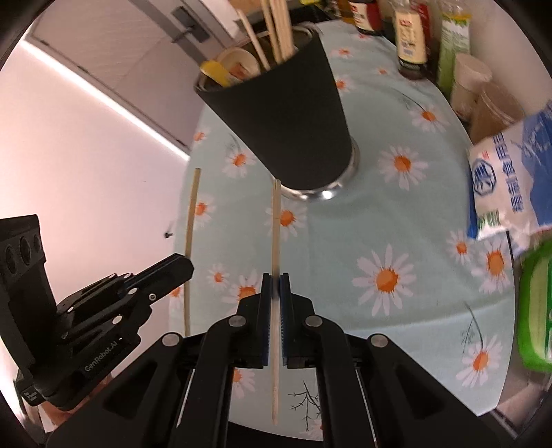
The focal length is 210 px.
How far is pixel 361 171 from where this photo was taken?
225 mm

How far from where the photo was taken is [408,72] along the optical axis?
0.21 m

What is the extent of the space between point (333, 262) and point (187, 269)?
0.14m

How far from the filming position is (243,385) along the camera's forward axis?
0.679ft

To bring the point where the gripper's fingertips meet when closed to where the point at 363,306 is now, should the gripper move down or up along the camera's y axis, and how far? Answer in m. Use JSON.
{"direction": "down", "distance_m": 0.040}

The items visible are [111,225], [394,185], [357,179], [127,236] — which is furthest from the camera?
[127,236]

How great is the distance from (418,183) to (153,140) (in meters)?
1.79

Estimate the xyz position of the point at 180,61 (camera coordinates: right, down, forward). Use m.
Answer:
(-0.545, -0.979, 0.855)

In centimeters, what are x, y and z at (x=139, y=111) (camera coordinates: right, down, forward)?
(-98.3, -86.3, 114.6)

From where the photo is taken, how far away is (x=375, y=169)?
0.22m

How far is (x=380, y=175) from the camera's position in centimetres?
21.4

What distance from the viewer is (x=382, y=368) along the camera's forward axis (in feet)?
0.17

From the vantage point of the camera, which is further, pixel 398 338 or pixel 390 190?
pixel 390 190

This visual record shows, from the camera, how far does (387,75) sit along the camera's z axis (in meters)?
0.24

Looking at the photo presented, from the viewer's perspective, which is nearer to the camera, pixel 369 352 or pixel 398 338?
pixel 369 352

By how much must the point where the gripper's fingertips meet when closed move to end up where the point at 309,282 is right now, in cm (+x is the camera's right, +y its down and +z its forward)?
(3.7, 2.0, 8.6)

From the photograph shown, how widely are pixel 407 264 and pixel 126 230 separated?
152.2cm

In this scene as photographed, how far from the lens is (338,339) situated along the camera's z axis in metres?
0.07

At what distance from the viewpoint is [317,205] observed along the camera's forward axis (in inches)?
9.34

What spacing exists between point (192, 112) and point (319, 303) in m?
1.53

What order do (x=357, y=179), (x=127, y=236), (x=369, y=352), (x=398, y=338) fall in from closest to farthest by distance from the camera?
(x=369, y=352) < (x=398, y=338) < (x=357, y=179) < (x=127, y=236)

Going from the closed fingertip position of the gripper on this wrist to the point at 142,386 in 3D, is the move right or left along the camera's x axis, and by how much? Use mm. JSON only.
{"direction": "left", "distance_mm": 46}

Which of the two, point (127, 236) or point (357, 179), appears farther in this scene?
point (127, 236)

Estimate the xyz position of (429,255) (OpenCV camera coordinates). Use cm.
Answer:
(15.5, 2.6, 16.7)

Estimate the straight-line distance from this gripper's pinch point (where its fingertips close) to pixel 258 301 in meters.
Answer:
0.04

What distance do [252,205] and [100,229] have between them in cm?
128.4

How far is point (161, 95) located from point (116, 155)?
0.52 meters
